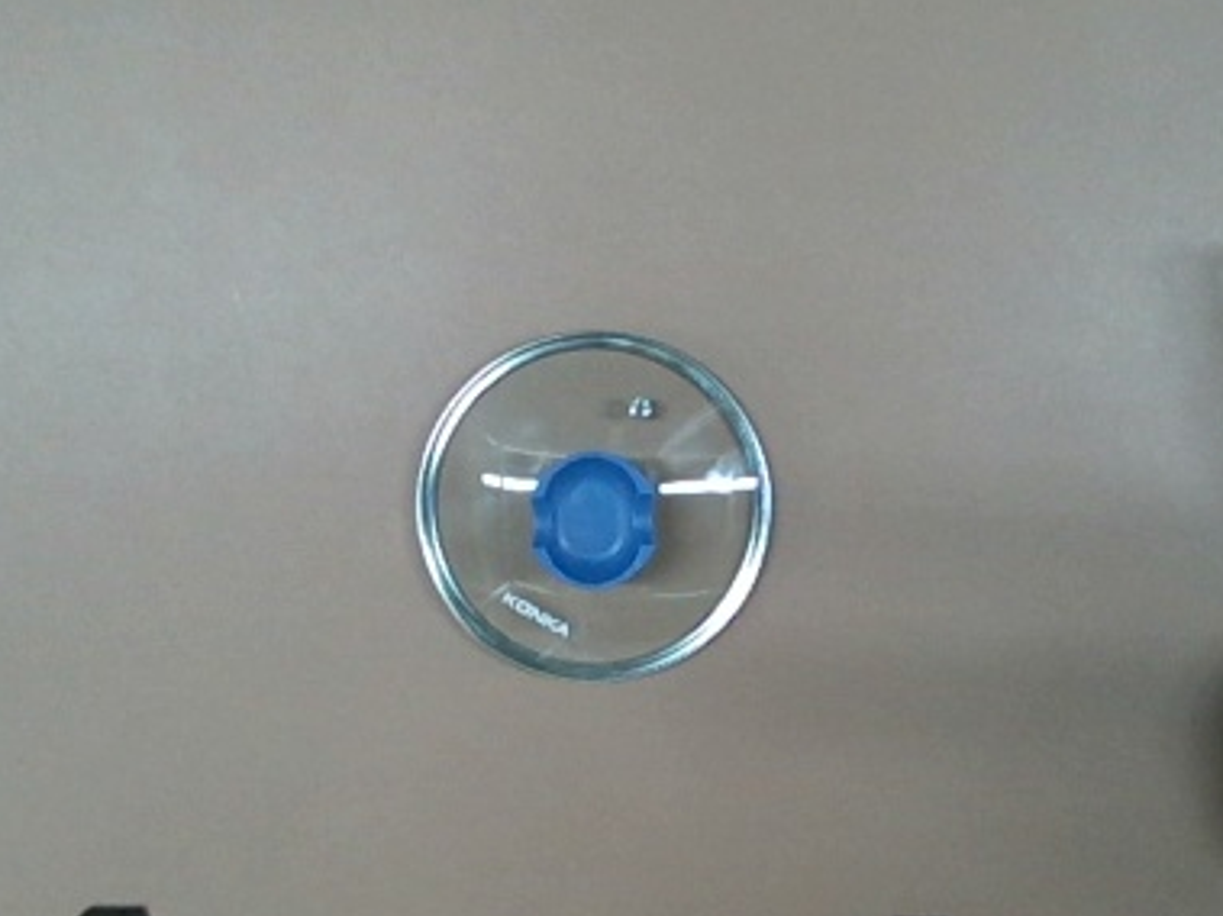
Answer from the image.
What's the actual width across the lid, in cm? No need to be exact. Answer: 17 centimetres
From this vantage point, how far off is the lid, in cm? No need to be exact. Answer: 56 centimetres
